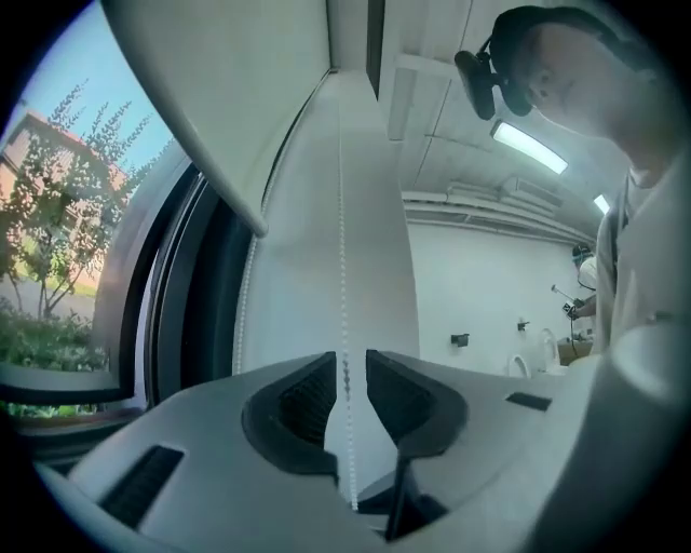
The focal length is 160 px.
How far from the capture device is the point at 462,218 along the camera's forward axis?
184.2cm

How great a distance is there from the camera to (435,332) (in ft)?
5.171

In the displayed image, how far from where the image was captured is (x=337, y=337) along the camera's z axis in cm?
17.1

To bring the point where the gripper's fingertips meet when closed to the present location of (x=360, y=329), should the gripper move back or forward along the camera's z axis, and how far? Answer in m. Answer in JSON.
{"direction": "forward", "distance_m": 0.061}

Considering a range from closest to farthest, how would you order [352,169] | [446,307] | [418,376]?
[418,376]
[352,169]
[446,307]

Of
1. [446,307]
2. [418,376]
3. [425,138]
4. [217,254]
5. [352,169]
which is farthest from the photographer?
[446,307]

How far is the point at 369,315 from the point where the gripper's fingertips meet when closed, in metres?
0.066

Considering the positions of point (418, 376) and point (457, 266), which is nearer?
point (418, 376)

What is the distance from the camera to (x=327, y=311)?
0.181 m

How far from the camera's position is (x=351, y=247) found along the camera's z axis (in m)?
0.200

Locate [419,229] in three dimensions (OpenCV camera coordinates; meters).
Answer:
(0.943, -0.594, 1.989)

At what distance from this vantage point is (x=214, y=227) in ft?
0.595

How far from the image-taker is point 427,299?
169.6cm

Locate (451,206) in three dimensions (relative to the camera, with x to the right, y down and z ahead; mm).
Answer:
(1222, -796, 1634)

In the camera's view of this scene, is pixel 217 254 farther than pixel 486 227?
No

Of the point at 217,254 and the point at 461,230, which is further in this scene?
the point at 461,230

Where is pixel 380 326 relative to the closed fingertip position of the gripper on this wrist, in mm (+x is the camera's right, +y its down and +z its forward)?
(28, 3, 59)

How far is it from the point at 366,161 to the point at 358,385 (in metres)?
0.329

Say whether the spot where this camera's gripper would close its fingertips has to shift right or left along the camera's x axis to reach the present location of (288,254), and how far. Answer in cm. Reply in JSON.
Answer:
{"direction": "left", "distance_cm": 8.5}

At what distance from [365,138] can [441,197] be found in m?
1.673

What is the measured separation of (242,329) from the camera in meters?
0.182

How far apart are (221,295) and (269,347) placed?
0.274ft

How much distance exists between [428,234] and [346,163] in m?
2.034

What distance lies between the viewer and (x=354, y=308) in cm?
17.8

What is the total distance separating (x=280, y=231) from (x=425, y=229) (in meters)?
2.163

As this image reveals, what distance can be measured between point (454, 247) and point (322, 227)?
2.211m

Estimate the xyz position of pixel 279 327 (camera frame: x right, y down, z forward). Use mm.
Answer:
(-81, 63, 180)
